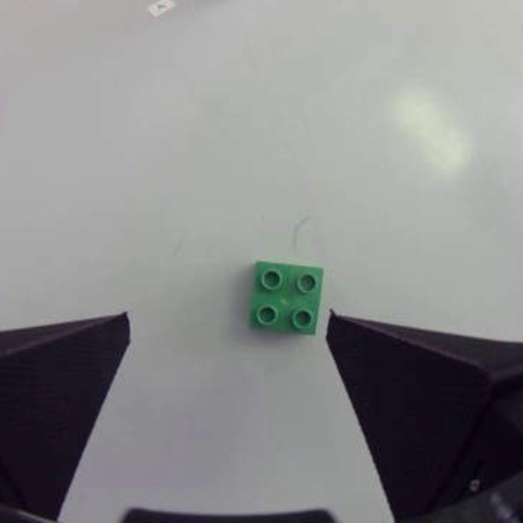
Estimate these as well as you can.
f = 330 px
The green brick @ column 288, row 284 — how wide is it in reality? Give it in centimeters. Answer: About 3.1 centimeters across.
